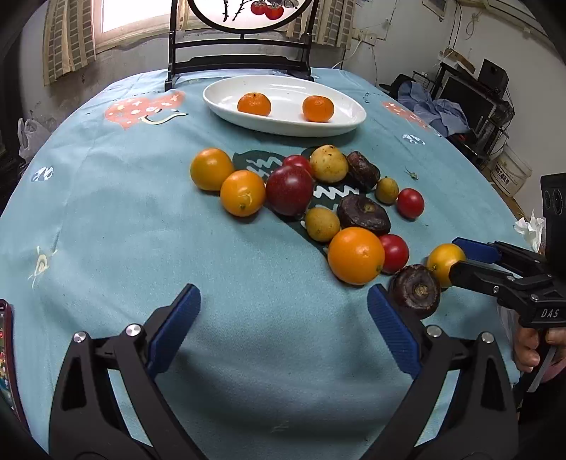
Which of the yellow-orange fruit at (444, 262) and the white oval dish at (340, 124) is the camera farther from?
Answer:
The white oval dish
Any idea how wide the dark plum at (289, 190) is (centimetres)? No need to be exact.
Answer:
Approximately 4 cm
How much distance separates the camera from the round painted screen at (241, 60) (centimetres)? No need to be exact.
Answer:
Approximately 43 cm
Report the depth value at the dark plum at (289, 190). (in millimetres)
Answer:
Approximately 159 mm
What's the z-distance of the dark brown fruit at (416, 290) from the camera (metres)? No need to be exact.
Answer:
Approximately 0.13 m
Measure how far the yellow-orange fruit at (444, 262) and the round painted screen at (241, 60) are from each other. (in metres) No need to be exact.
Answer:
Approximately 0.58 m
